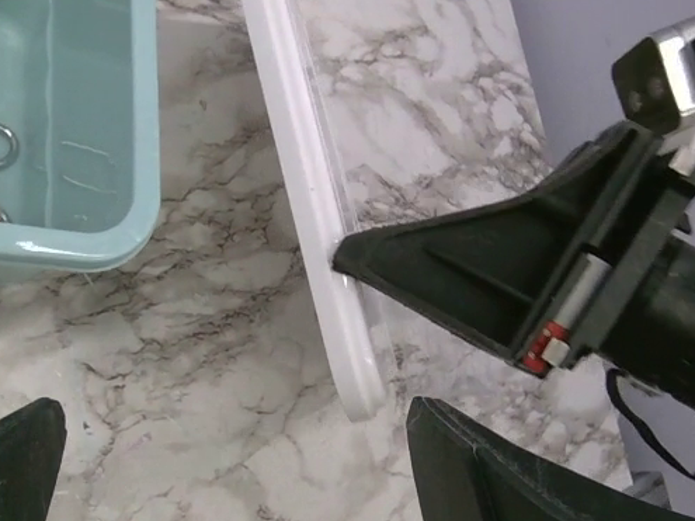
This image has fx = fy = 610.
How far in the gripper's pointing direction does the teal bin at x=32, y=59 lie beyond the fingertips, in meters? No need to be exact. The teal bin at x=32, y=59: 0.27 meters.
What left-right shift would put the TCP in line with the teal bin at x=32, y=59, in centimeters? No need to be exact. I'd say 13 centimeters left.
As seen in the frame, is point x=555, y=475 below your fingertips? Yes.
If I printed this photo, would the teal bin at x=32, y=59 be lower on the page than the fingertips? No.
